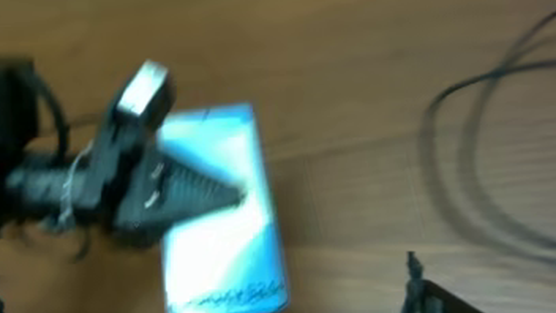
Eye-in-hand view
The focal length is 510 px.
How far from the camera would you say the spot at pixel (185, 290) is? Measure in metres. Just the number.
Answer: 0.341
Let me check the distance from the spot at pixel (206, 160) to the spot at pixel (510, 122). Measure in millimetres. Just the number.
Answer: 289
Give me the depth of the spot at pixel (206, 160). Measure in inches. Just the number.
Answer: 14.7
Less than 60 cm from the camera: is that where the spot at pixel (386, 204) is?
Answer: Yes
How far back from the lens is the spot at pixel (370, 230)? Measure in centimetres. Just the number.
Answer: 48.4
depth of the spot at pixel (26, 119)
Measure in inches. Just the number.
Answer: 13.6
